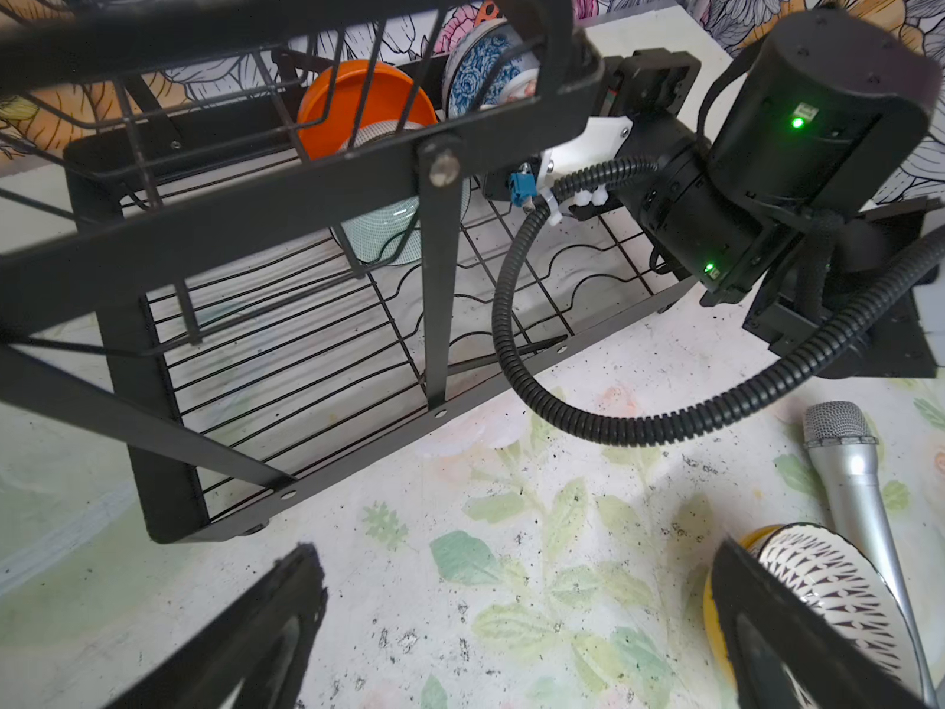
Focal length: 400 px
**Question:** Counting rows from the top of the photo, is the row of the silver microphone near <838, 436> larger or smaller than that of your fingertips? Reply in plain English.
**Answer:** The row number is smaller for the silver microphone near <838, 436>.

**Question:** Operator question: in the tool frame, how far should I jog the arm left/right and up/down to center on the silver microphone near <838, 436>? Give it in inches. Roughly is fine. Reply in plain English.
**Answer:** It's 10 in right and 5 in down.

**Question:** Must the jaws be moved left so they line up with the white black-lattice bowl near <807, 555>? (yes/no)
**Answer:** no

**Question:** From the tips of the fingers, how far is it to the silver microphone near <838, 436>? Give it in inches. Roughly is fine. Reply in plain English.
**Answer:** I'd put it at 13 in.

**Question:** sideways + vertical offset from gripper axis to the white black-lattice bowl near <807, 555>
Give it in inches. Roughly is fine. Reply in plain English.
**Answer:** It's 8 in right and 6 in down.

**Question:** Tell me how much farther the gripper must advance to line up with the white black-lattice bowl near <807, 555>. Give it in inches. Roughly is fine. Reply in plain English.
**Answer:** Something like 5 in.

